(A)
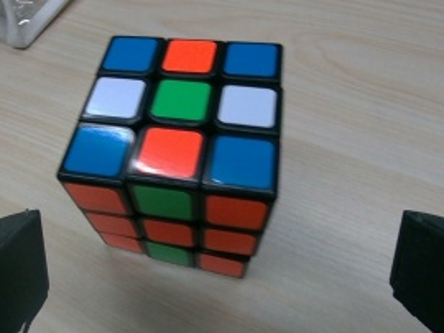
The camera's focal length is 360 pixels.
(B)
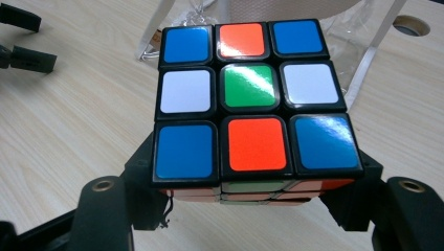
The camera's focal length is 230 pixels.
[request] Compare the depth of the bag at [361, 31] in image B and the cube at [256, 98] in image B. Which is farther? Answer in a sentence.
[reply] As for the bag at [361, 31] in image B and the cube at [256, 98] in image B, the farther away is the bag.
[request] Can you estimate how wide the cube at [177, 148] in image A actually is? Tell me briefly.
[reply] The cube at [177, 148] in image A measures 0.055 metres across.
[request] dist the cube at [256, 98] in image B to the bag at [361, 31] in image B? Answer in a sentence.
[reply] In the real scene, the cube at [256, 98] in image B and the bag at [361, 31] in image B are separated by 0.332 metres, point to point.
